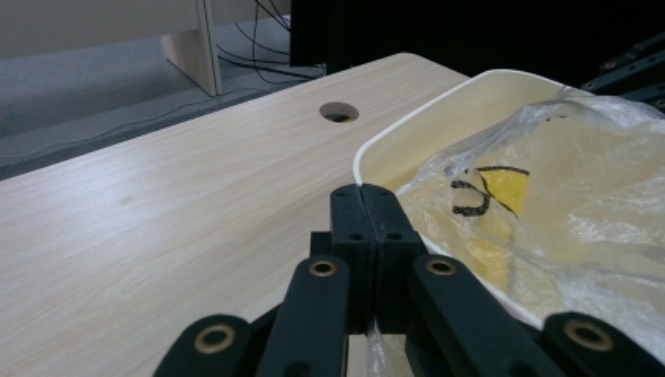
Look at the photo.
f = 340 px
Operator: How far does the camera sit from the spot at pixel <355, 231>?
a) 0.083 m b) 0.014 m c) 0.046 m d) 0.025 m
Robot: a) 0.083 m
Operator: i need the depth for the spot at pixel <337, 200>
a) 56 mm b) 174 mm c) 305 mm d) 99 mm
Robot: d) 99 mm
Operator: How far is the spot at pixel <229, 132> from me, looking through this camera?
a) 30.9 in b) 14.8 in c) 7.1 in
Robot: b) 14.8 in
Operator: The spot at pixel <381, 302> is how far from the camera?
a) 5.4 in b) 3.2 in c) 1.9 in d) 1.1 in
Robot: b) 3.2 in
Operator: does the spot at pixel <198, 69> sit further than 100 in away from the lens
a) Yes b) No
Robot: b) No
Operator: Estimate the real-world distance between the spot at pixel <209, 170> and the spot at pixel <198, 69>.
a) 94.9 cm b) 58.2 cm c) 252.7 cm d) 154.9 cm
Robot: d) 154.9 cm
